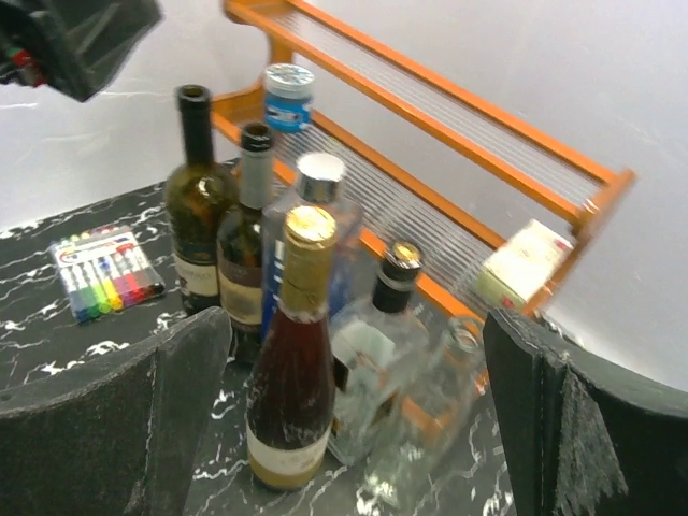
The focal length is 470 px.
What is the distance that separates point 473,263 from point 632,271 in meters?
0.243

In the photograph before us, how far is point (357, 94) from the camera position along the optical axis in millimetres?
814

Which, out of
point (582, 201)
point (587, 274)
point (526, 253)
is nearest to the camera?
point (582, 201)

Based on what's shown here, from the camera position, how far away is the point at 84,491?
0.079 meters

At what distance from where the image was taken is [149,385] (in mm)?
100

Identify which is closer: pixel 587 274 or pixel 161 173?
pixel 587 274

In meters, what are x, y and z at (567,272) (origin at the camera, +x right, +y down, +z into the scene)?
(0.226, 0.015, 0.452)

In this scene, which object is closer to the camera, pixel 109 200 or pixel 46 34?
pixel 46 34

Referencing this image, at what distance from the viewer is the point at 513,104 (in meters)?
0.618

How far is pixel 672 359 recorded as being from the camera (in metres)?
0.578

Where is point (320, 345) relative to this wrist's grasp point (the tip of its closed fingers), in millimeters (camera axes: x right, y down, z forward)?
(-20, 42, 176)

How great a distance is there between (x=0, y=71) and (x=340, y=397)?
324 mm

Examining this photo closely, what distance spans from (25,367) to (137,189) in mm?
319

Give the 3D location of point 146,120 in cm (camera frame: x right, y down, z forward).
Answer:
(-29.9, -20.9, 73.9)

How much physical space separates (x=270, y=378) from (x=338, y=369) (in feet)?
0.229

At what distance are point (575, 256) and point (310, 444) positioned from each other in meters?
0.305

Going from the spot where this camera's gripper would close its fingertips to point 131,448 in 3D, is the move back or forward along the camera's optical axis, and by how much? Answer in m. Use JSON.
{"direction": "back", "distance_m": 0.056}

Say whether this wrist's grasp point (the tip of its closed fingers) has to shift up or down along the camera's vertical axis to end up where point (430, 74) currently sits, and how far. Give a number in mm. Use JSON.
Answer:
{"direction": "up", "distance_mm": 220}

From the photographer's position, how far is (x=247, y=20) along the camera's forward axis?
21.80 inches

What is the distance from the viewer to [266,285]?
0.389 m

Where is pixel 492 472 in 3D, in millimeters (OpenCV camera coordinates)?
(164, 236, 495)

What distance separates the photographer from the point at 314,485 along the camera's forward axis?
1.534 ft

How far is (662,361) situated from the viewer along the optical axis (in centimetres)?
58.8

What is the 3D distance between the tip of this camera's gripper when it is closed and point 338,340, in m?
0.239

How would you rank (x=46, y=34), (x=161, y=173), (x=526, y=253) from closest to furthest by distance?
(x=46, y=34), (x=526, y=253), (x=161, y=173)

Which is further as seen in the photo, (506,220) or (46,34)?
(506,220)

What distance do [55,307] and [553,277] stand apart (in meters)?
0.568
